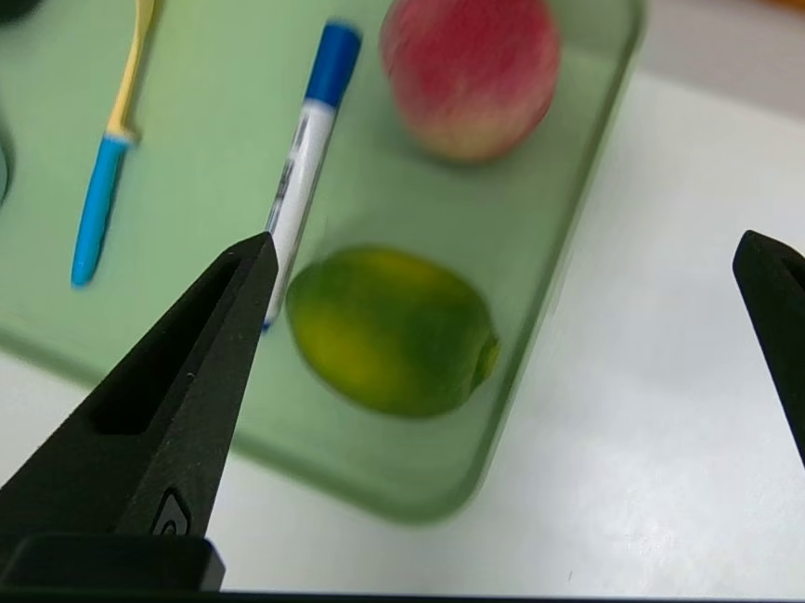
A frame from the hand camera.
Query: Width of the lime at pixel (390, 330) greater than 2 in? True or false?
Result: true
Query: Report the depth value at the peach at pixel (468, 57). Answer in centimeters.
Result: 21.0
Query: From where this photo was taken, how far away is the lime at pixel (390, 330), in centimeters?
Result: 21.5
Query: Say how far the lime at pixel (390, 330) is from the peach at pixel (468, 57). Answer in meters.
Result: 0.099
